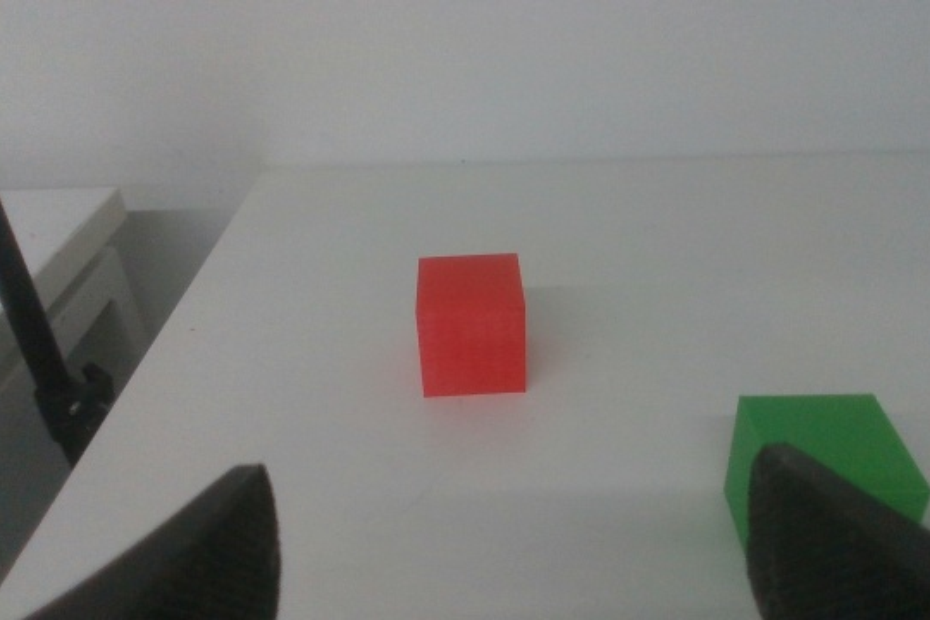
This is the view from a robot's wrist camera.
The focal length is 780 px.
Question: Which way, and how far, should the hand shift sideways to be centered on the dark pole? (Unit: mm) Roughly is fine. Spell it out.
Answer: Left: two hundred sixty-eight millimetres

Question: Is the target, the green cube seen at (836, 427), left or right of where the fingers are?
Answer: Right

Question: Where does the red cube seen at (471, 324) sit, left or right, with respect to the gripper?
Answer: Left

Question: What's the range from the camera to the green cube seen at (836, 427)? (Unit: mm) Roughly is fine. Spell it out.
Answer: Two hundred ninety millimetres

